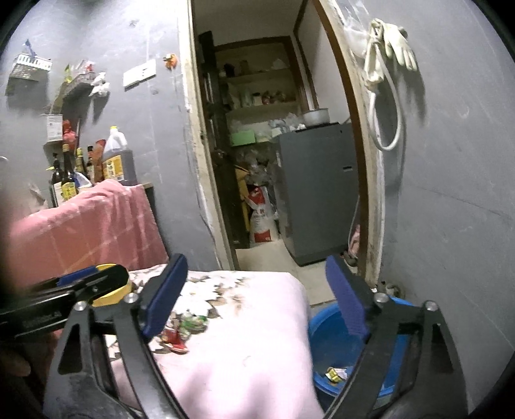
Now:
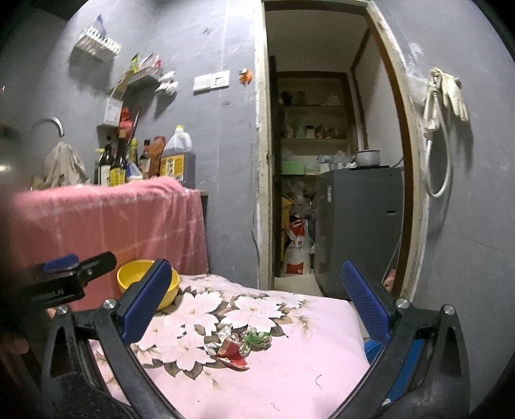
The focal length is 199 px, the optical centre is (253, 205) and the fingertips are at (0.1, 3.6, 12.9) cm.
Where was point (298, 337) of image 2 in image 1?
[232, 318]
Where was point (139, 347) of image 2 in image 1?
[106, 343]
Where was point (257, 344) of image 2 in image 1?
[193, 328]
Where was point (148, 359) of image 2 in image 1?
[111, 354]
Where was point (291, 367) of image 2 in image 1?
[224, 348]
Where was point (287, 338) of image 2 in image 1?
[221, 319]
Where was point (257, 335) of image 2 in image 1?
[190, 319]
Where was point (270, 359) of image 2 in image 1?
[207, 341]
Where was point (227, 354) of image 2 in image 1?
[170, 340]
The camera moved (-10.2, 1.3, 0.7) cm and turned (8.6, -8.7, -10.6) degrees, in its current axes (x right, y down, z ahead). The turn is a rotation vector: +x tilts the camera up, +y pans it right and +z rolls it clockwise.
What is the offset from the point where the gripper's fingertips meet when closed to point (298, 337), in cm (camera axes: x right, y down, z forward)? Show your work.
Same point in image 1: (232, 318)
Lens distortion: too large to triangulate
Depth: about 25.4 cm
Right of the camera: about 7.1 cm
Down from the camera: about 20.7 cm
From the fingertips = (right, down, depth) - fingertips = (7.1, 20.7, 25.4) - (0.1, 3.6, 12.9) = (7.0, 17.1, 12.5) cm
Between the fingers? no
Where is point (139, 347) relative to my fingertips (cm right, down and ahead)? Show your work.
Same point in image 1: (106, 343)
Lens distortion: too large to triangulate
Depth: about 21.0 cm
Right of the camera: about -17.8 cm
Down from the camera: about 22.1 cm
From the fingertips = (right, down, depth) - fingertips = (-17.8, 22.1, 21.0) - (0.1, 3.6, 12.9) = (-17.9, 18.5, 8.1) cm
Between the fingers? no
